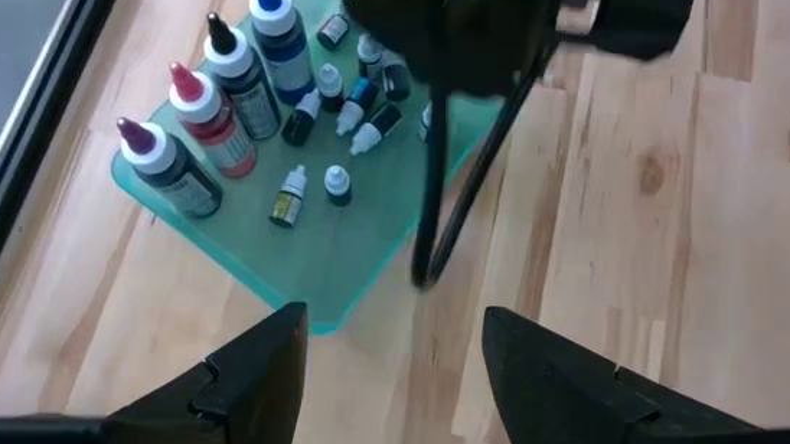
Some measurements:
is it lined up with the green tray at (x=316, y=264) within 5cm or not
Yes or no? no
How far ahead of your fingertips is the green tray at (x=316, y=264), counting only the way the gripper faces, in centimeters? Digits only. 22.7
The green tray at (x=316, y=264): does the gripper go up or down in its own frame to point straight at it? down
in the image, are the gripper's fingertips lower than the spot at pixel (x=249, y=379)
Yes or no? no
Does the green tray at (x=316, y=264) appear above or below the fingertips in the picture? above
